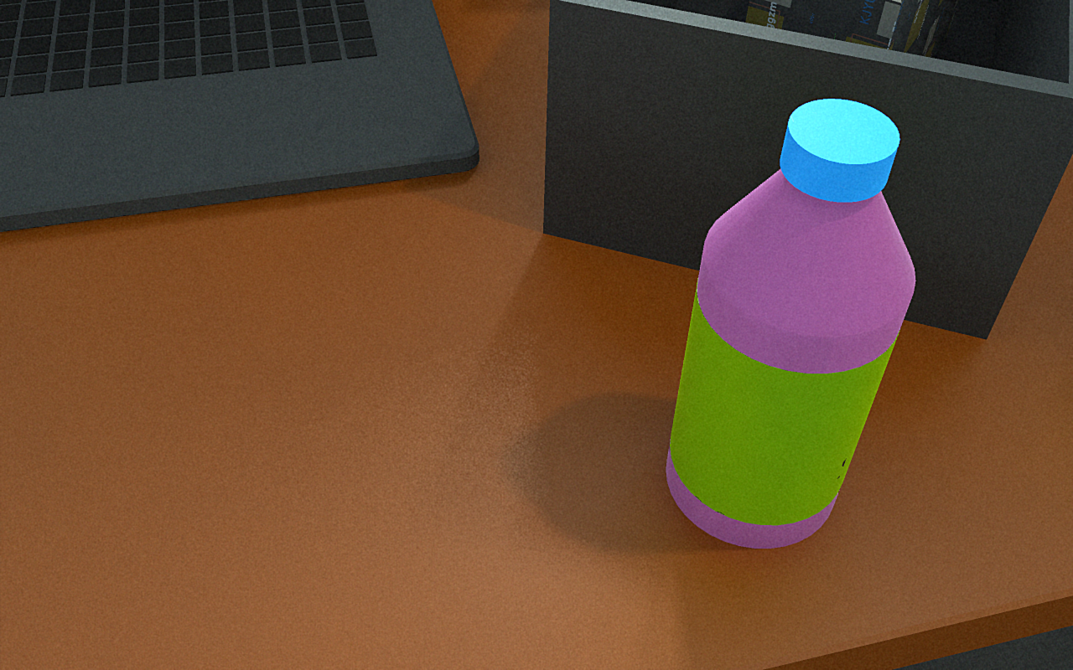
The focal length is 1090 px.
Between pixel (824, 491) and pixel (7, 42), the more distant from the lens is pixel (7, 42).
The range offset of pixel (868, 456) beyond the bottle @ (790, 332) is 10.8 centimetres.
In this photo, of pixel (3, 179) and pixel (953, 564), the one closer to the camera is pixel (953, 564).
